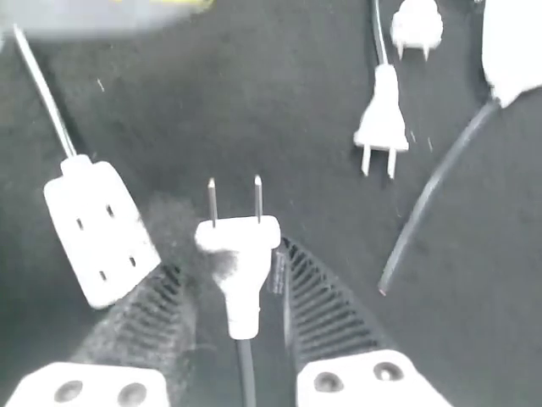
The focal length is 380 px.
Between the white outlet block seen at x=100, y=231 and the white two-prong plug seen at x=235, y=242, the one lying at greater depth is the white outlet block.
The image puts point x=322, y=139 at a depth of 19.3 cm.
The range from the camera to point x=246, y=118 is 18.6 cm.
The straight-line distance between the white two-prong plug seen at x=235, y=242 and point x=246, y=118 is 9.0 cm.
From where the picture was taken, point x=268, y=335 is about 17.6 cm away.
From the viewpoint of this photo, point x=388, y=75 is 19.3 cm away.
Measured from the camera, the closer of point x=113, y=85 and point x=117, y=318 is point x=117, y=318.
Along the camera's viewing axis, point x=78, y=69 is 17.2 cm out.
